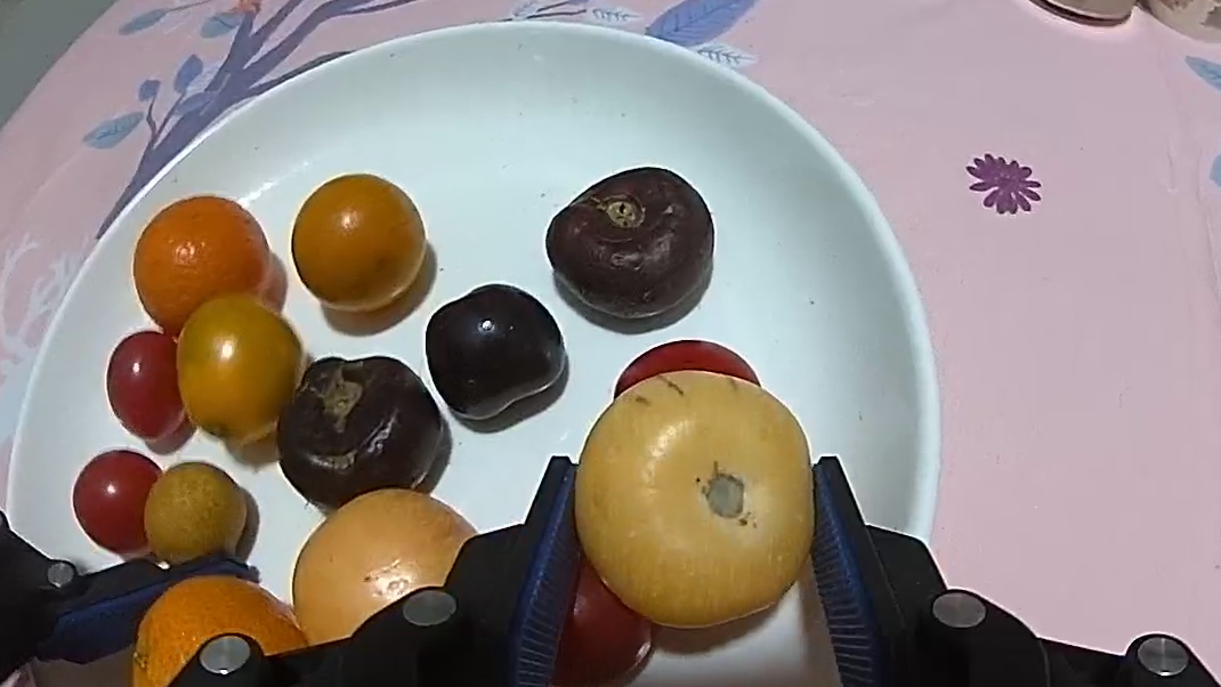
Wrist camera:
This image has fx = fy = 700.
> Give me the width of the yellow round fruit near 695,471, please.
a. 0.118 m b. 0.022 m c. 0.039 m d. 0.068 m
c. 0.039 m
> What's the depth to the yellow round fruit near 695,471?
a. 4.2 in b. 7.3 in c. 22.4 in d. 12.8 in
a. 4.2 in
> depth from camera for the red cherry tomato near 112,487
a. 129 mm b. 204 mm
a. 129 mm
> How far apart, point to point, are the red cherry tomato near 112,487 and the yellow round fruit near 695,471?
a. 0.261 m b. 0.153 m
b. 0.153 m
